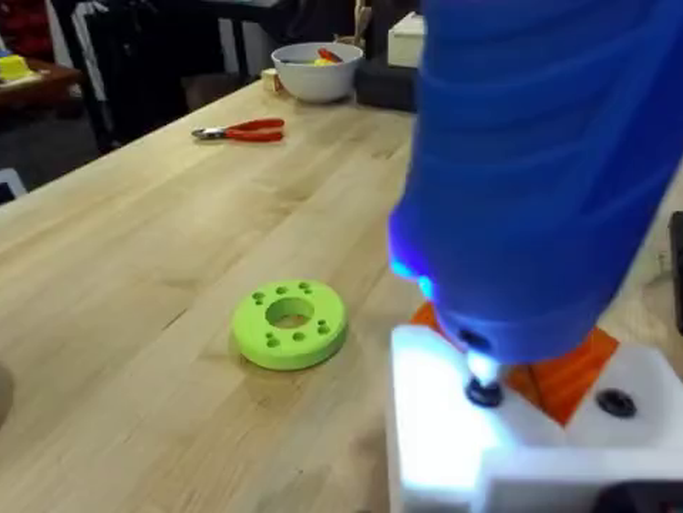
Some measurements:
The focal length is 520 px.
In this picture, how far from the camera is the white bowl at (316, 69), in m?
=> 0.82 m
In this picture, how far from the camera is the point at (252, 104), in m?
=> 0.89 m
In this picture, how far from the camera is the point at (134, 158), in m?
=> 0.72 m
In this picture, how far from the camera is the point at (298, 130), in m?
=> 0.79 m
